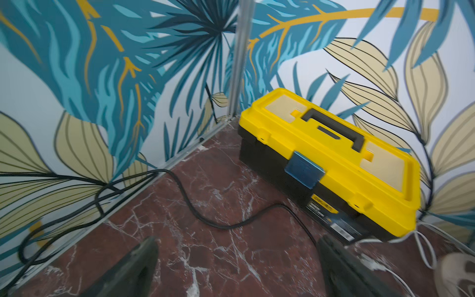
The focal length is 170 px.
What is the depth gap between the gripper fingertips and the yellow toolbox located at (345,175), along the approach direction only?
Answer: Roughly 17.9 cm ahead of the tips.
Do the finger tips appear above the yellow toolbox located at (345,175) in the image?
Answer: No.
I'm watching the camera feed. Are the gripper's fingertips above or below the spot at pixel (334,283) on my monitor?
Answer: The gripper's fingertips appear above the spot at pixel (334,283) in the photo.
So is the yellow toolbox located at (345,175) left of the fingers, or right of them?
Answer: Looks like right.
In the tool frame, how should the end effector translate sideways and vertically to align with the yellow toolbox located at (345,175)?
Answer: Shift 19.0 cm to the right and 8.6 cm down.
